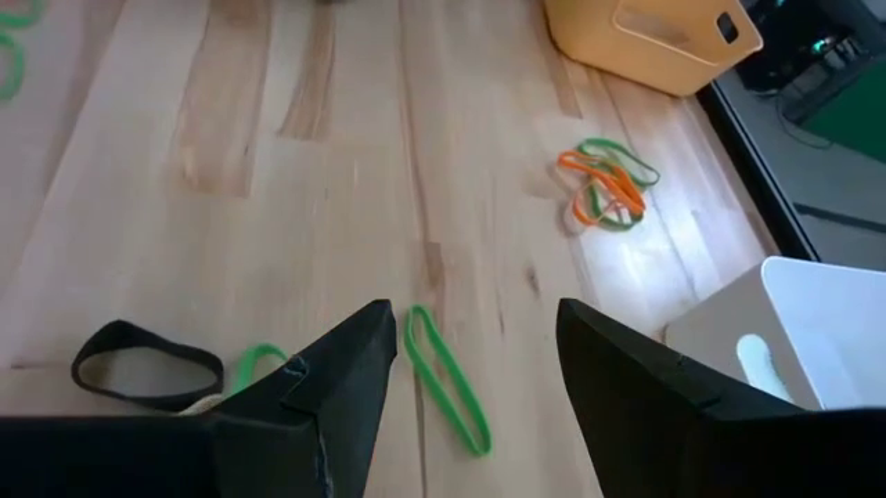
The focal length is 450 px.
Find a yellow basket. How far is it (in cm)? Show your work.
Location: (595, 29)
Opposite edges: (559, 47), (760, 47)
Span in the image = 760 - 559 = 201 px
Actual span ~ 19.4 cm
Depth = focal length * actual span / span in the image = 450 * 19.4 / 201 = 43.4 cm
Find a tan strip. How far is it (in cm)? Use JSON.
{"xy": [213, 145], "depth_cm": 25.4}
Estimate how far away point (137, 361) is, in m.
0.188
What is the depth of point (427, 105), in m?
0.335
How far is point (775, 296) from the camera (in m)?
0.293
